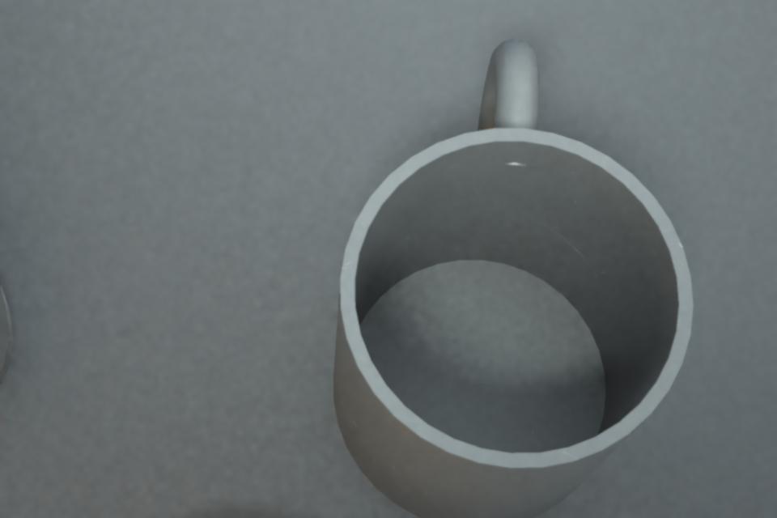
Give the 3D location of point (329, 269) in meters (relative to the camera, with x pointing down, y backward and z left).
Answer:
(0.003, -0.413, 0.016)

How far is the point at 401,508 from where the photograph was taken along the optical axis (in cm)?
39.4

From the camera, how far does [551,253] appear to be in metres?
0.39

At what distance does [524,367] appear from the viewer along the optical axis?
40.3 centimetres

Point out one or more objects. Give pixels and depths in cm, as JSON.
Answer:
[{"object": "mug", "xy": [504, 313], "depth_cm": 40.7}]

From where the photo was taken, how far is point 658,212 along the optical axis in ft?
1.08

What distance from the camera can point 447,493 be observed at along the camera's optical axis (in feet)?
1.15

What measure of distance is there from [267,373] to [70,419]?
0.170 ft

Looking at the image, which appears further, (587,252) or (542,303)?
(542,303)

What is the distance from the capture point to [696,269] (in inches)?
16.46

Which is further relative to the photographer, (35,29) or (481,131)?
(35,29)

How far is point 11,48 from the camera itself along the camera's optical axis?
428mm

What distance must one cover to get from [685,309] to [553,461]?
0.142 feet

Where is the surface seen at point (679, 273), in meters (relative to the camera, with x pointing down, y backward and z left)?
(0.003, -0.325, -0.061)

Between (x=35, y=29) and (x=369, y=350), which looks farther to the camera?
(x=35, y=29)

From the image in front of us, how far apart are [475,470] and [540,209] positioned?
7.6 cm

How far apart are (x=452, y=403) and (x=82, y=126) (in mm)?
126

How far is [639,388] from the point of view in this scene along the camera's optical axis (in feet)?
1.15
